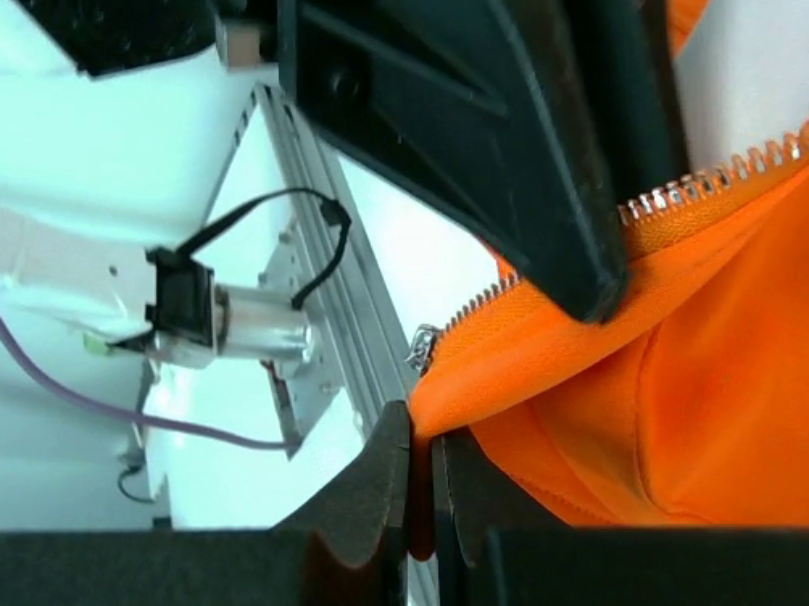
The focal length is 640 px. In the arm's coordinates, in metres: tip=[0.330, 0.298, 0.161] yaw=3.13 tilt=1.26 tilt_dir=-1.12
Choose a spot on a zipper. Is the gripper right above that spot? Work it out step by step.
Zipper: pixel (700, 192)
Where the gripper would land: (782, 421)
Offset right in the image: about 0.069 m (measured parallel to the ground, though from here the point appears left of the landing spot)
Offset up in the image: about 0.036 m
Image right, in the arm's axes = (cos(yaw), sin(yaw)) = (cos(3.13), sin(3.13)) = (-1.000, 0.012)
Image up, in the arm's axes = (-sin(yaw), cos(yaw)) = (-0.012, -1.000)
Move = offset right * image right + offset up * image up = 0.069 * (-1.000, 0.012) + 0.036 * (-0.012, -1.000) = (-0.069, -0.035) m
Target = tip + move = (0.330, 0.298) + (-0.069, -0.035) = (0.261, 0.263) m
Distance to move = sqrt((-0.069)^2 + (-0.035)^2) = 0.077 m
Lined up (within 0.02 m)? 0.077 >= 0.02, so no
